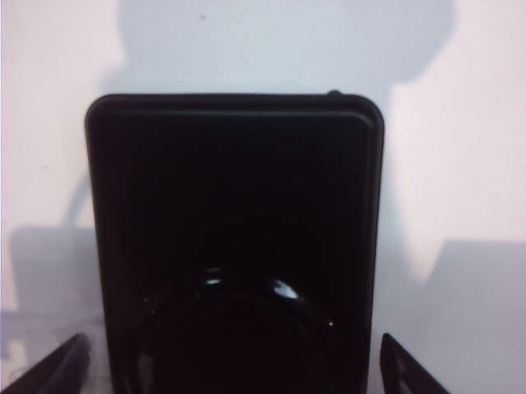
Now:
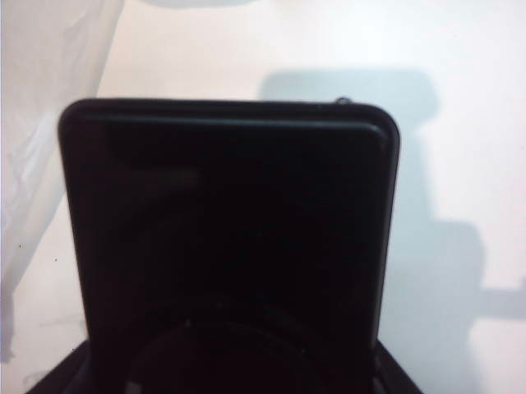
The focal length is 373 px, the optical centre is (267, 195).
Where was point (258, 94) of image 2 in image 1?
out of view
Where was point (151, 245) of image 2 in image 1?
moved
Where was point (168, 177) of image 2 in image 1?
moved
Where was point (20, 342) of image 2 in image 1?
out of view
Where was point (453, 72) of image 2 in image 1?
out of view
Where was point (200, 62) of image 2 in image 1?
out of view
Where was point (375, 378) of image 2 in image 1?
on the gripper
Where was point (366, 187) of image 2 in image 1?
on the gripper
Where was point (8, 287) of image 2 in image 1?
out of view
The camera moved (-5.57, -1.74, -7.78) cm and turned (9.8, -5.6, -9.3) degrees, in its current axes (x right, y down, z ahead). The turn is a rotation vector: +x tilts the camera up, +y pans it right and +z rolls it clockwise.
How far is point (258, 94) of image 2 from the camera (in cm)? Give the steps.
Same point in image 1: out of view, so can't triangulate
Depth by eye ~ 18.9 cm
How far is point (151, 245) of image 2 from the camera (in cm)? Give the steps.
Same point in image 1: it moved, so can't triangulate
Depth by eye ~ 8.1 cm
